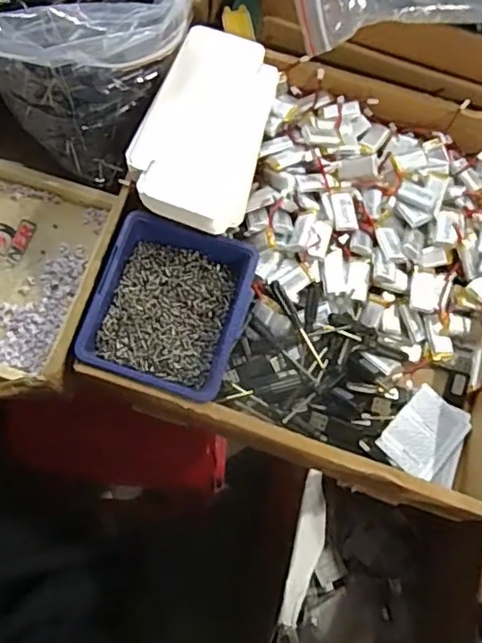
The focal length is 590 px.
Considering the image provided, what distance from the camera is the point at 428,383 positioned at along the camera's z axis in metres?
0.56

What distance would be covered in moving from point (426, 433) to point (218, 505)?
77.2 cm

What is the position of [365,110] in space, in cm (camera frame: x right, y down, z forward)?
(12.9, -22.4, 61.7)

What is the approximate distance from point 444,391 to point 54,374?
0.34 metres

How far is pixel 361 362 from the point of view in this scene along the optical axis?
0.54 m

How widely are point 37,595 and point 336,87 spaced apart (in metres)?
0.56

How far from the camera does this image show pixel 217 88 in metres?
0.50

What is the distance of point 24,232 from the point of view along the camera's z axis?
0.56m

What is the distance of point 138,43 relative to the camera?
1.419 feet

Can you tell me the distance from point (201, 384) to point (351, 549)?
767 mm

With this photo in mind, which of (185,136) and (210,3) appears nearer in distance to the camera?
(185,136)

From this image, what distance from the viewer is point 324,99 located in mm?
595

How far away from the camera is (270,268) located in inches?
21.39

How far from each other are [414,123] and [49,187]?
14.90 inches

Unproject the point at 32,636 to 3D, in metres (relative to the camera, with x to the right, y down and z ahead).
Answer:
(-0.171, 0.252, 0.491)

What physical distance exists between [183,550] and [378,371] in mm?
785

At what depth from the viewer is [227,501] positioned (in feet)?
4.03

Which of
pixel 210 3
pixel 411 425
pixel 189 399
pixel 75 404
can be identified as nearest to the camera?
pixel 189 399

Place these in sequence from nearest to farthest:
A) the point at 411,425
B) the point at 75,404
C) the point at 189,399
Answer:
the point at 189,399
the point at 411,425
the point at 75,404

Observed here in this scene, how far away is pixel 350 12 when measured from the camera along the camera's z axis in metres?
0.49

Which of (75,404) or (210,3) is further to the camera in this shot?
(75,404)

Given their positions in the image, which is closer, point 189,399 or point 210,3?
point 189,399

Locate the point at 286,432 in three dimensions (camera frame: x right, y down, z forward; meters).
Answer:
(0.034, 0.086, 0.482)
